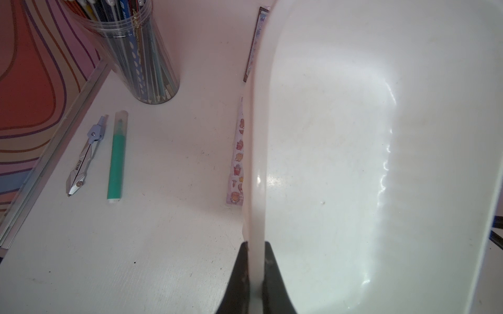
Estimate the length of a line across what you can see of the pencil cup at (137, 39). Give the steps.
Real size ≈ 7.2 cm
Edge pixels: (110, 61), (156, 25)
Size in the image = √((156 − 110)² + (61 − 25)²) = 58 px
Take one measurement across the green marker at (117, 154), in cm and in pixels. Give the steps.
Real size ≈ 14.2 cm
Edge pixels: (113, 202), (121, 110)
Size in the image = √((121 − 113)² + (202 − 110)²) = 92 px
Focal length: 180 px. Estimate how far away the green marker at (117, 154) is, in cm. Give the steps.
Depth = focal length × real size ÷ size in the image = 180 × 14.2 ÷ 92 = 27.8 cm
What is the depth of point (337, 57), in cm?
13.1
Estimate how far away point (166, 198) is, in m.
0.279
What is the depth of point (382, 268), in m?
0.166
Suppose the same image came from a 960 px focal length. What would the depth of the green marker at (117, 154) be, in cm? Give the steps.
Depth = focal length × real size ÷ size in the image = 960 × 14.2 ÷ 92 = 148.2 cm
